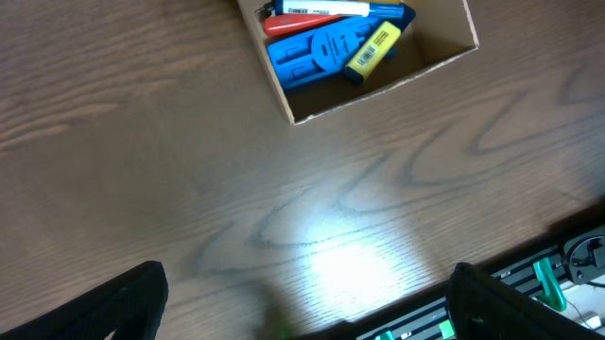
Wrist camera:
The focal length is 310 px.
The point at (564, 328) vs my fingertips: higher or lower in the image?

lower

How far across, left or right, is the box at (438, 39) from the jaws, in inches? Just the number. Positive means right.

5.8

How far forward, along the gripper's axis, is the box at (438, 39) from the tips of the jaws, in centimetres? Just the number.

29.4

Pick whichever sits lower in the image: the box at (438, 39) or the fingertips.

the fingertips

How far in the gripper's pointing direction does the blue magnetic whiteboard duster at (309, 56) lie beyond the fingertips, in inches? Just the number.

11.5

